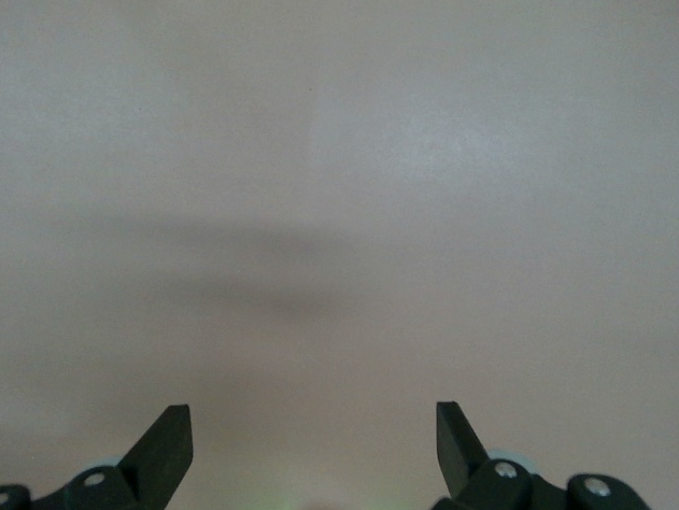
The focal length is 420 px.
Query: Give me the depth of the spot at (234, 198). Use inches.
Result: Roughly 23.5 in.
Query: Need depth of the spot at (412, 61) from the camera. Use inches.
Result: Roughly 21.6 in.
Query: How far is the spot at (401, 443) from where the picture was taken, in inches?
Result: Roughly 25.3 in.
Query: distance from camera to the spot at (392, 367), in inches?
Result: Roughly 24.6 in.
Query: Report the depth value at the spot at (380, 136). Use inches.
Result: Roughly 22.4 in.
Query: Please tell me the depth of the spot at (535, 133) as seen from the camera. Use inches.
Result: Roughly 21.8 in.
